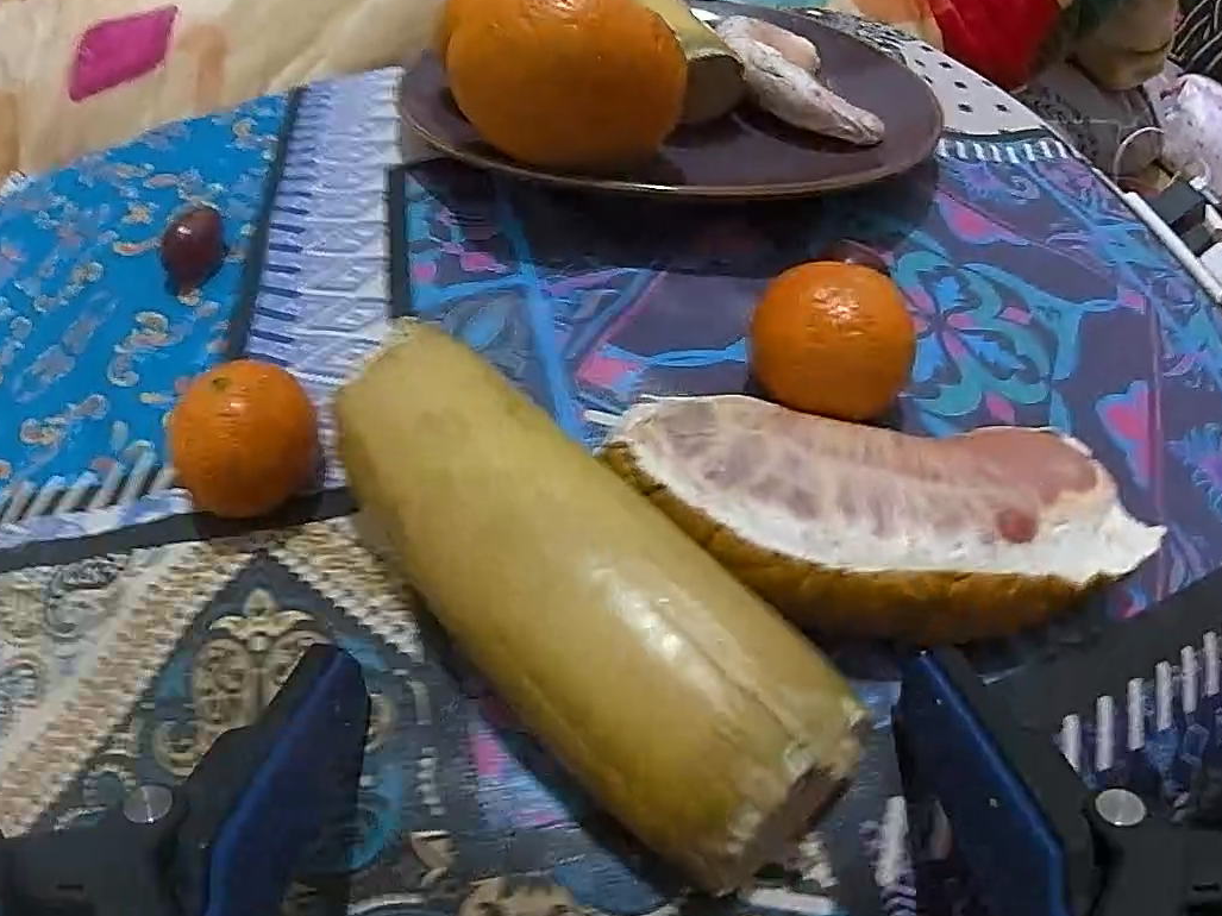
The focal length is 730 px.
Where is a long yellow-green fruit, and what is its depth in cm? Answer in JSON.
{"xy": [674, 694], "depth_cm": 8.9}
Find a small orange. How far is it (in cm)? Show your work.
Pixel: (832, 333)
Edge pixels: (751, 321), (913, 354)
Span in pixels = sqrt((913 - 751)^2 + (354 - 321)^2) = 165 px
Actual span ≈ 3.5 cm
Depth = focal length * actual span / span in pixels = 730 * 3.5 / 165 = 15.5 cm
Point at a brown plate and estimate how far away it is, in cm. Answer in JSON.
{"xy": [746, 151], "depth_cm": 22.5}
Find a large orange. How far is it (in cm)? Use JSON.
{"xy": [568, 76], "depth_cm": 16.3}
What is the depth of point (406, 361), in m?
0.12
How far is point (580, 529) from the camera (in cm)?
10.3
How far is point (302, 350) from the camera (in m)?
0.17
